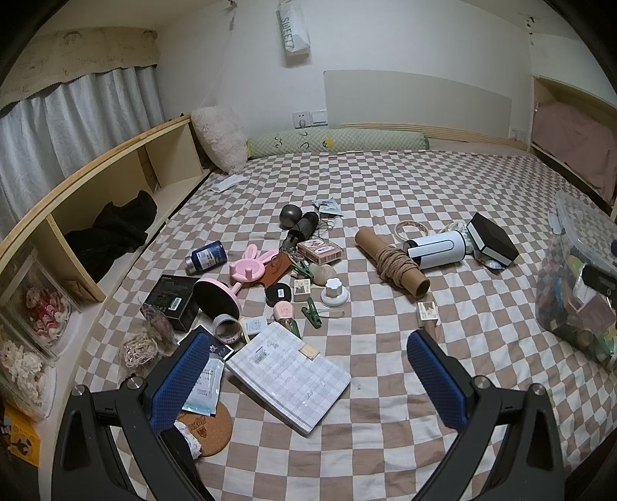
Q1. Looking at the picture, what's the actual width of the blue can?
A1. 2.1 inches

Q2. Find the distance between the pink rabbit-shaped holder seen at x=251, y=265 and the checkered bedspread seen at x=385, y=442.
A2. 15.8 inches

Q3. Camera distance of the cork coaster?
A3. 9.8 inches

